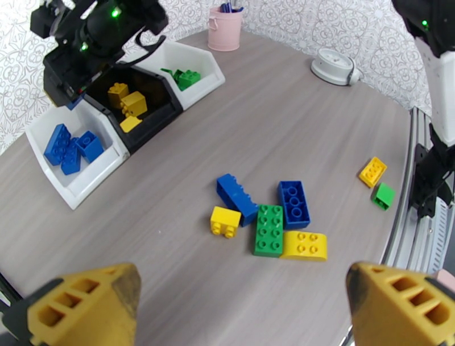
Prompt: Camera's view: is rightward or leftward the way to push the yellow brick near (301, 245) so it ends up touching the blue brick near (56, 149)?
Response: leftward

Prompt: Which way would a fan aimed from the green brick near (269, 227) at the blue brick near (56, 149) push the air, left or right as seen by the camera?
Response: left

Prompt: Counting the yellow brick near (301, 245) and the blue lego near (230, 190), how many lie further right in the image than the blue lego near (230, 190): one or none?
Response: one

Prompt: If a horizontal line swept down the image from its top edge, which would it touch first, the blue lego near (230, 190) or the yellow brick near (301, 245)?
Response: the blue lego

